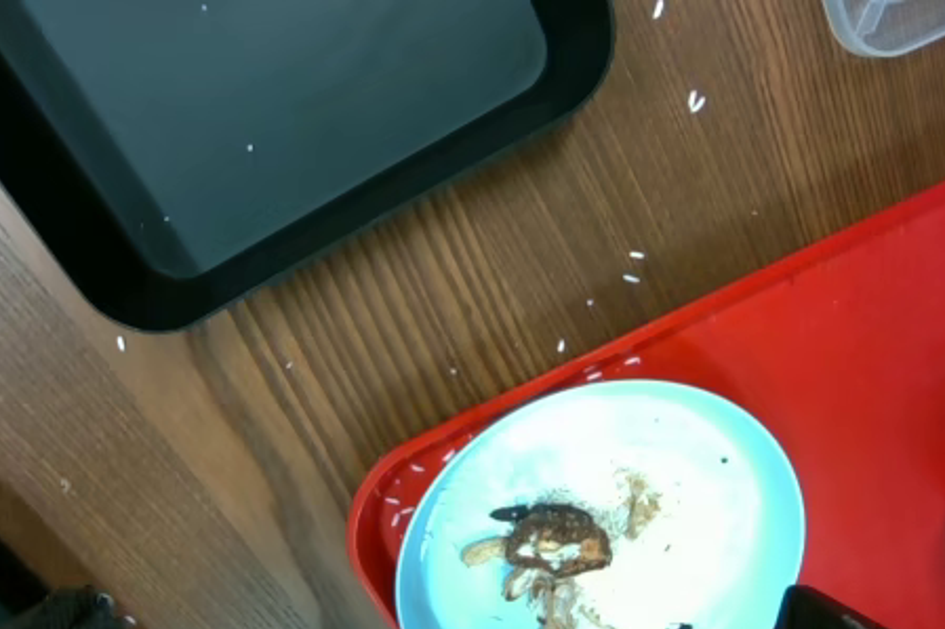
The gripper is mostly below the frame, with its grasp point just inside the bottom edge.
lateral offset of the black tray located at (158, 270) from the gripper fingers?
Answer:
Left 10.6 centimeters
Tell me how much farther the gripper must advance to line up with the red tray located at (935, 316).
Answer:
Roughly 21.3 centimeters
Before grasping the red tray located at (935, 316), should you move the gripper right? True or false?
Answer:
True
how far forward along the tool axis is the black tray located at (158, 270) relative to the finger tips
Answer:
Roughly 17.3 centimeters
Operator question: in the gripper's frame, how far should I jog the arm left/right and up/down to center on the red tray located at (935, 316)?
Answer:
Right 21.7 centimeters, then down 3.5 centimeters
